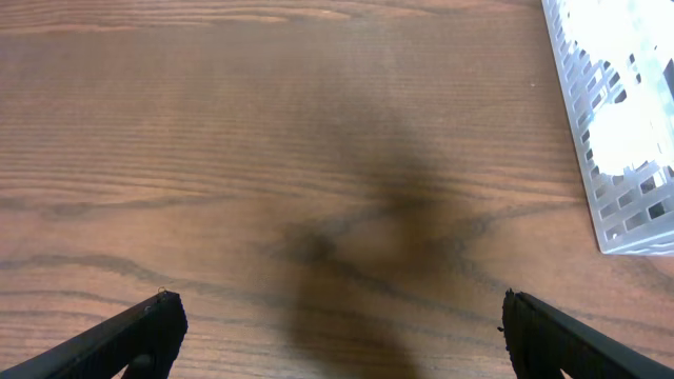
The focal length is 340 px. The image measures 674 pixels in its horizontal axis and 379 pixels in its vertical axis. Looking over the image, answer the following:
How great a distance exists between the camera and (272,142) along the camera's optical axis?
27.0 cm

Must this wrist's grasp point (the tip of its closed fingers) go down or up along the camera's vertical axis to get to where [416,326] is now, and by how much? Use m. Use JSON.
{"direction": "down", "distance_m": 0.049}

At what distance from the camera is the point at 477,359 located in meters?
0.196

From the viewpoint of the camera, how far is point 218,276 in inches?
9.14

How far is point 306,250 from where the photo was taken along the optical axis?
9.16 inches

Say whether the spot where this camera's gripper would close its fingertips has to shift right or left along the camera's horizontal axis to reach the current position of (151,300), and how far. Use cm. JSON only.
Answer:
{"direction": "left", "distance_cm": 4.6}

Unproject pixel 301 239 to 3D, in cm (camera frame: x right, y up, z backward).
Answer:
(-2.6, -3.4, -23.6)

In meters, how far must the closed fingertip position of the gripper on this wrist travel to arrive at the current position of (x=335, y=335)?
0.127

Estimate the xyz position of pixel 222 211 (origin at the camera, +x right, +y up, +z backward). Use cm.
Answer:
(-8.6, -1.5, -25.1)

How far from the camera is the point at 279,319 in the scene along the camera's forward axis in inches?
8.53

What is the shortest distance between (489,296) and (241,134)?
0.214m

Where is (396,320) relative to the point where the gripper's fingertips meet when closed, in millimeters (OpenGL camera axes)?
(36, -46, -114)

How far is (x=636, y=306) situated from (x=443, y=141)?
0.499ft

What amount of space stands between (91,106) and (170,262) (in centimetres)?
17.8

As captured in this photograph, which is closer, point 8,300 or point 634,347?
point 634,347

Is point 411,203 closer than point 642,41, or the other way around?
point 642,41

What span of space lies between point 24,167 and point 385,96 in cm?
31.0

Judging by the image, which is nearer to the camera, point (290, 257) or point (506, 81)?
point (290, 257)

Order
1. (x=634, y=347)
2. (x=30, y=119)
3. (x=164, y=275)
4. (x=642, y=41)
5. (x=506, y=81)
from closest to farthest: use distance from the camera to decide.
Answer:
(x=642, y=41) → (x=634, y=347) → (x=164, y=275) → (x=506, y=81) → (x=30, y=119)

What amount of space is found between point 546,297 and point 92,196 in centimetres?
33.3

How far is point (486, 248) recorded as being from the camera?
22.0 centimetres

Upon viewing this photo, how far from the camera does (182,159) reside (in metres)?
0.273

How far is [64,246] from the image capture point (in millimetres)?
254

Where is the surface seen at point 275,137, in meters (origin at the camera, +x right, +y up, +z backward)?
(-0.051, 0.042, -0.272)

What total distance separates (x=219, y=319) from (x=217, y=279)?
0.026 m

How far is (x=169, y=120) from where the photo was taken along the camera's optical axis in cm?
29.0

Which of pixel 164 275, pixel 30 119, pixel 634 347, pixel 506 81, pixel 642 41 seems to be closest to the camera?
pixel 642 41
